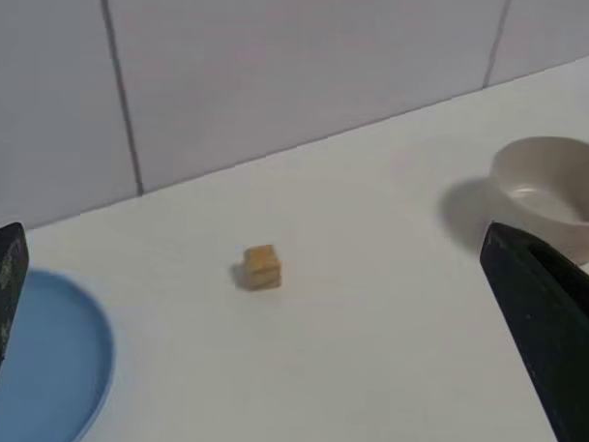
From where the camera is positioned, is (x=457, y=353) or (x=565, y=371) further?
(x=457, y=353)

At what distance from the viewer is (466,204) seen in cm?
59.1

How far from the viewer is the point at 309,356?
464 millimetres

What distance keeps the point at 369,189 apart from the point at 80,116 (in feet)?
0.896

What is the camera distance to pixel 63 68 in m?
0.481

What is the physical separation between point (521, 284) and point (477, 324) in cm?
39.2

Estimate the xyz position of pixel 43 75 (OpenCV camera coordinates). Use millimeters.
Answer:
(-198, -115, 476)

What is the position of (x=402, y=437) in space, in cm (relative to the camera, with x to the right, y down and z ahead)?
(7.0, 14.3, 41.8)

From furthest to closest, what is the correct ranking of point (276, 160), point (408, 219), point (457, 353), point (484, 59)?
point (484, 59), point (276, 160), point (408, 219), point (457, 353)

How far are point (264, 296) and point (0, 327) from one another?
0.410 m

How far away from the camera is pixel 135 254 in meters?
0.538

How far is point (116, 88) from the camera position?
0.516 m

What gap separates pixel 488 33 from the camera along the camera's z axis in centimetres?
68.5

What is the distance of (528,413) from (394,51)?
0.362 m

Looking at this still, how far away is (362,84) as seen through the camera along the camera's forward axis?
2.121ft

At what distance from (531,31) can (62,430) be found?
0.617 m

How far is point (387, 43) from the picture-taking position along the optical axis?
62.8 cm

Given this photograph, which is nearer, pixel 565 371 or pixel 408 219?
pixel 565 371

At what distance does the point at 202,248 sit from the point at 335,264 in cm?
11.5

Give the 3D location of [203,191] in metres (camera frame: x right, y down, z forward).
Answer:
(-0.090, -0.029, 0.605)

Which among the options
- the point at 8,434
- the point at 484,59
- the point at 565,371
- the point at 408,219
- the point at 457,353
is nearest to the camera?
the point at 565,371

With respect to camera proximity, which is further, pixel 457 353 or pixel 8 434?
pixel 457 353

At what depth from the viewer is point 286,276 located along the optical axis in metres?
0.523
